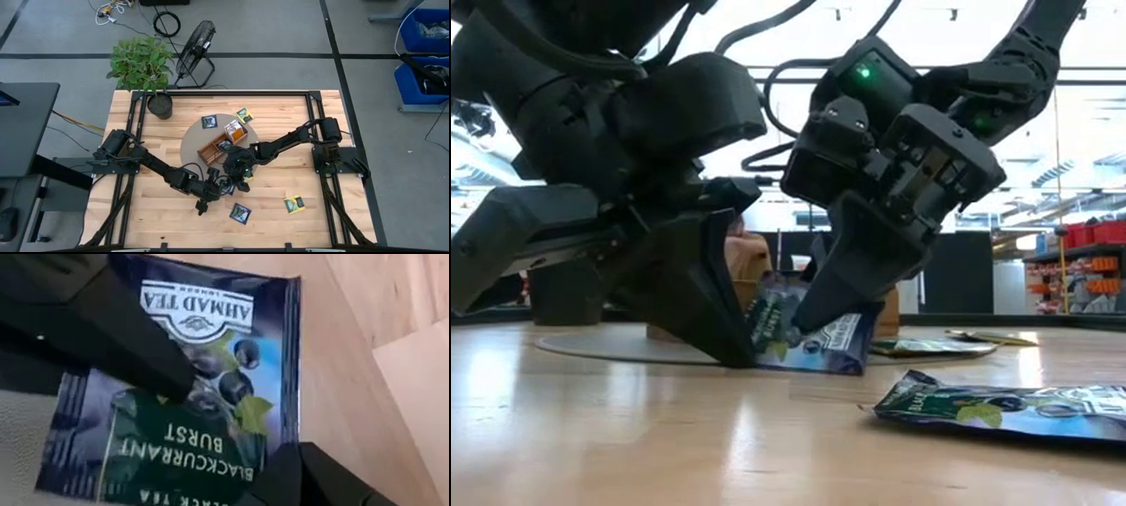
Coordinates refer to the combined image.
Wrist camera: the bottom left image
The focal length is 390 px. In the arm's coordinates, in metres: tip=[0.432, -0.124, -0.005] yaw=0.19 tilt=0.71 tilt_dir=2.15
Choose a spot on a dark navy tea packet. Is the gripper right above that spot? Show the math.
Dark navy tea packet: at (176, 422)
Going straight down, the gripper lands at: (300, 464)
Gap right in the image ≈ -0.028 m
Gap up in the image ≈ 0.009 m
Image right, in the arm's axes = (cos(yaw), sin(yaw)) = (cos(0.19), sin(0.19)) = (0.982, 0.189)
Image up, in the arm's axes = (-sin(yaw), cos(yaw)) = (-0.189, 0.982)
Move = gap right × image right + gap up × image up = -0.028 × (0.982, 0.189) + 0.009 × (-0.189, 0.982) = (-0.029, 0.004) m
New position = tip + move = (0.432, -0.124) + (-0.029, 0.004) = (0.403, -0.120) m
Length of the move = √((-0.029)² + 0.004²) = 0.029 m
Lined up (within 0.02 m)? 0.029 ≥ 0.02, so no
